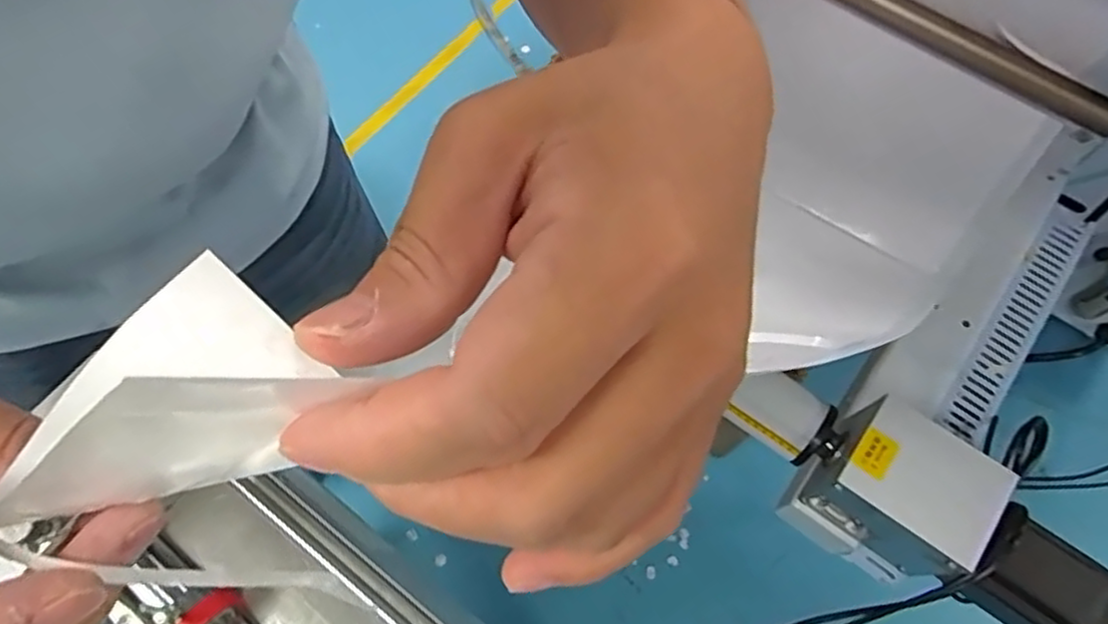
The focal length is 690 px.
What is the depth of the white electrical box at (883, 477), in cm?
68.3
